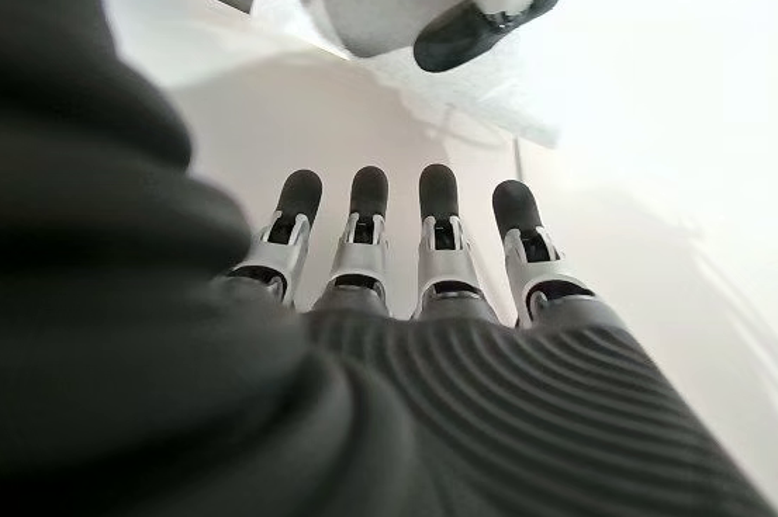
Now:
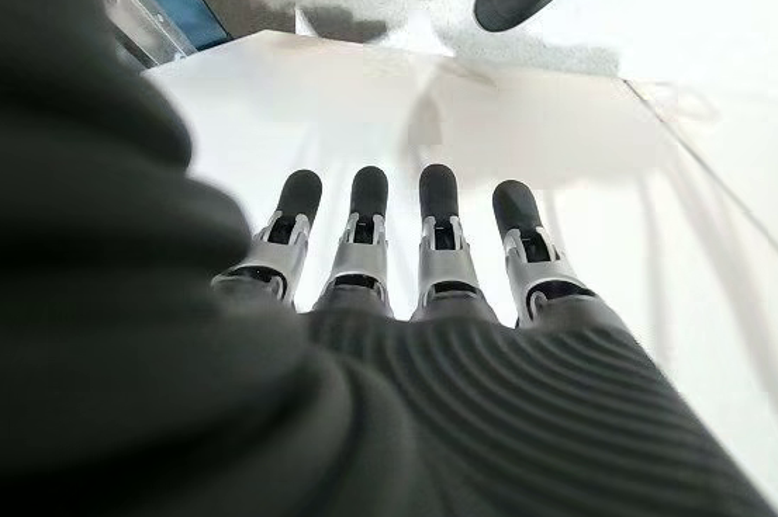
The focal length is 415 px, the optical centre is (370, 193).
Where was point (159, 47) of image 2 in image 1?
out of view
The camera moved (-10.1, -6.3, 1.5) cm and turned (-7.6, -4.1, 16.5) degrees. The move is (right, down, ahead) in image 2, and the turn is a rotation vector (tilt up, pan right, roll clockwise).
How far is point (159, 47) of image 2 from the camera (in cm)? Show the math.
Same point in image 1: out of view, so can't triangulate
Estimated depth ~ 33.5 cm
